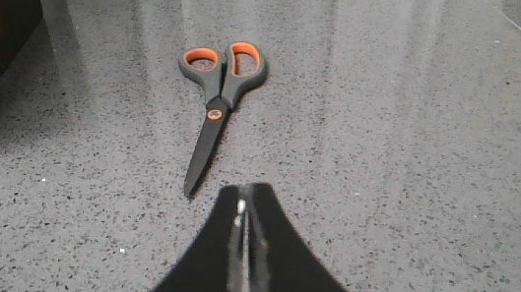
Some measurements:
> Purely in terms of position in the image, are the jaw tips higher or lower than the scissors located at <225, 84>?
lower
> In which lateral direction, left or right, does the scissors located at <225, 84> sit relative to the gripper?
left
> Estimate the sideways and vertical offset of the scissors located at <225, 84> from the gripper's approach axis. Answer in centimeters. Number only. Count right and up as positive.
[-1.5, -6.6]
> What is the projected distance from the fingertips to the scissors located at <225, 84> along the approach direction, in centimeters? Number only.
27.6
